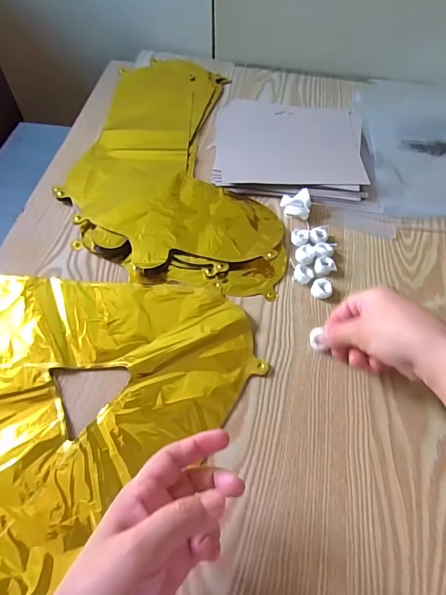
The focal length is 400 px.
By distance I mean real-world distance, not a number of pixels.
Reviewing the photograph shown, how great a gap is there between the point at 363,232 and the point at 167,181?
10.18 inches

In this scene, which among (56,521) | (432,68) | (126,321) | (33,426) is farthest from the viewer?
(432,68)

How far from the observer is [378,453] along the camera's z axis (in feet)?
1.128

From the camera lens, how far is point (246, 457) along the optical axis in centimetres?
34.0

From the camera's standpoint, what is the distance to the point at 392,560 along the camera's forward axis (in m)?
0.300

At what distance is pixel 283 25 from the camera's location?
68.2 cm

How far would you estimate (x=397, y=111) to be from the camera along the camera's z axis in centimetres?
62.2

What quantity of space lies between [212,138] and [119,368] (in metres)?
0.379

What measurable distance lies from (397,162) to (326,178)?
0.115 m

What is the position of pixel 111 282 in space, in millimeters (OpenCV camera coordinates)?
(-124, -16, 443)

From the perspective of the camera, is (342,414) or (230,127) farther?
(230,127)

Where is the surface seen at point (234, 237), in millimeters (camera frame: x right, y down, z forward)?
(13, -71, 467)

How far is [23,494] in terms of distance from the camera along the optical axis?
318 millimetres

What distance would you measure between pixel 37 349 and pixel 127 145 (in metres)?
0.330

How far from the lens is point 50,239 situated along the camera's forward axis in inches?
18.87

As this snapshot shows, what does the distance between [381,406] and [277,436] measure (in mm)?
102

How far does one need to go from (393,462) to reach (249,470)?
124mm

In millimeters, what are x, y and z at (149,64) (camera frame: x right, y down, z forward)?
(-130, -410, 697)

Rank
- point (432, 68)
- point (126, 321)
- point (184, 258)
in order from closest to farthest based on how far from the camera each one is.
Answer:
point (126, 321)
point (184, 258)
point (432, 68)

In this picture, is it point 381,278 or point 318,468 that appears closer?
point 318,468

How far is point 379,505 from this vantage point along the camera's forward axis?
32.1 centimetres

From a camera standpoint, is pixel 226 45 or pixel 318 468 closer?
pixel 318 468

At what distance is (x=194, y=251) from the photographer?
46.1 centimetres
